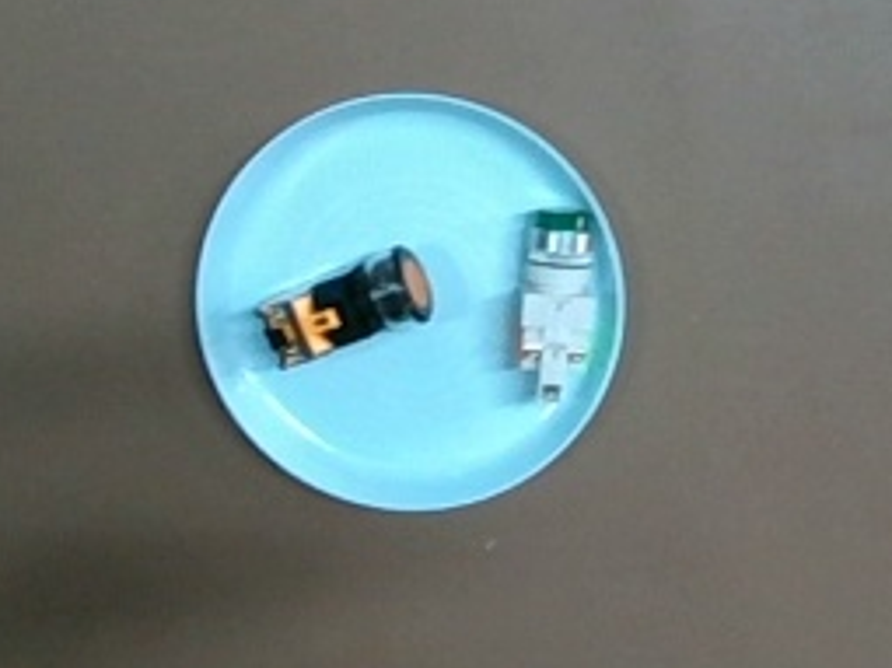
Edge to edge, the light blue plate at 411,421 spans 7 inches.
